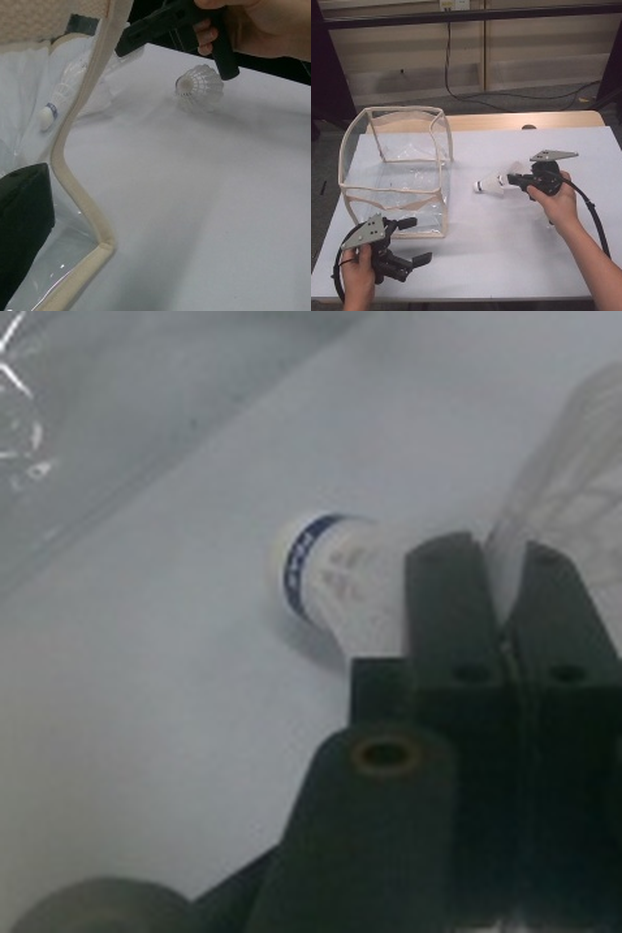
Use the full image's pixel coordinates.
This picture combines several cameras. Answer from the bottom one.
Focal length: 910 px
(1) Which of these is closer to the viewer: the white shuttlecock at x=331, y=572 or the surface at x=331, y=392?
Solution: white shuttlecock at x=331, y=572
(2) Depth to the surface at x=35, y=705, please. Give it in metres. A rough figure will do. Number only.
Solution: 0.22
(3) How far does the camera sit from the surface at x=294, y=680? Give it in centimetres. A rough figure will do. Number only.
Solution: 21
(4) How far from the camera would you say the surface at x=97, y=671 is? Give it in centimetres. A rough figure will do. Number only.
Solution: 22
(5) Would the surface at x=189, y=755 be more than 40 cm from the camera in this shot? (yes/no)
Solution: No.
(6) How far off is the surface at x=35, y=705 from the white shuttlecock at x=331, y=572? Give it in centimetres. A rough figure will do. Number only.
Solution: 8
